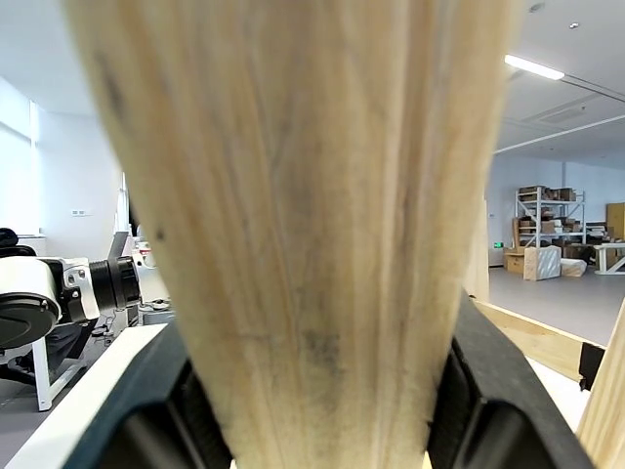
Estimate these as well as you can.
Of the surface at (337, 404) and the surface at (52, 300), the one with the larger depth is the surface at (52, 300).
Between the surface at (267, 416) and the surface at (598, 376), the object deeper in the scene is the surface at (598, 376).
In the real scene, the surface at (267, 416) and the surface at (52, 300) are separated by 33cm, point to point.
The range from the camera to the surface at (478, 332) is 6cm.
